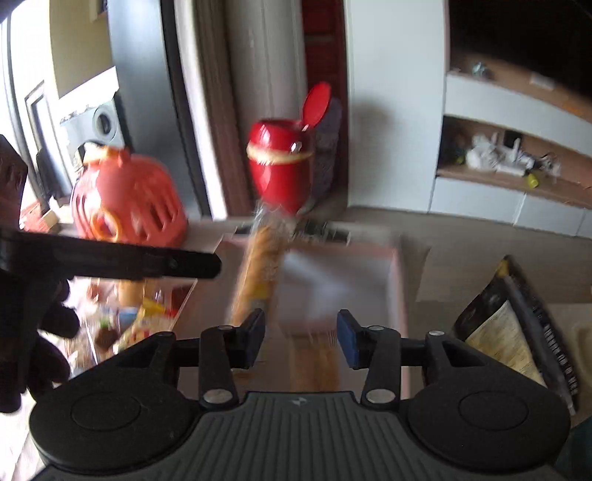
Which is nearer in depth, pixel (x=228, y=79) or the black bag? the black bag
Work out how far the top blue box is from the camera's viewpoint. not in this picture
How far back from pixel (x=168, y=191) is pixel (x=210, y=167) along the optical axis? about 69.0 cm
How far into the scene is pixel (x=195, y=37), counting from the camera? about 71.6 cm
